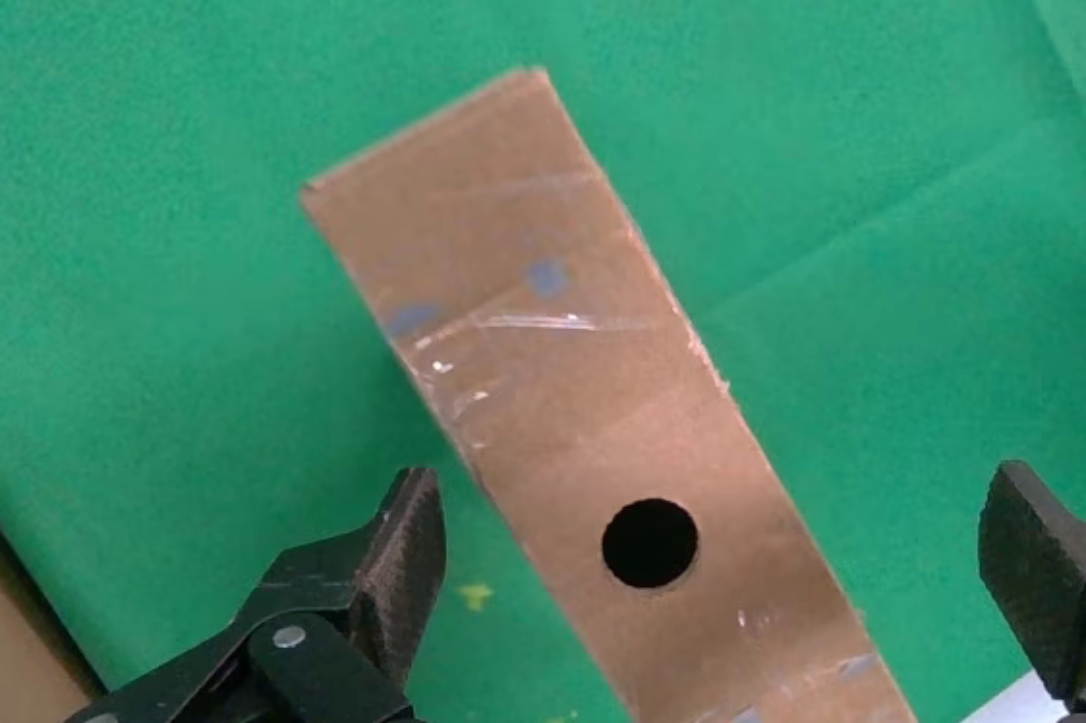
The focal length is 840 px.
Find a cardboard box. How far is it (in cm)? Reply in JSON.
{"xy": [476, 225], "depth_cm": 14.7}
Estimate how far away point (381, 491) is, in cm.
37.7
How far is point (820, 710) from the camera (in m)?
0.17
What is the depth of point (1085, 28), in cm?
45.9
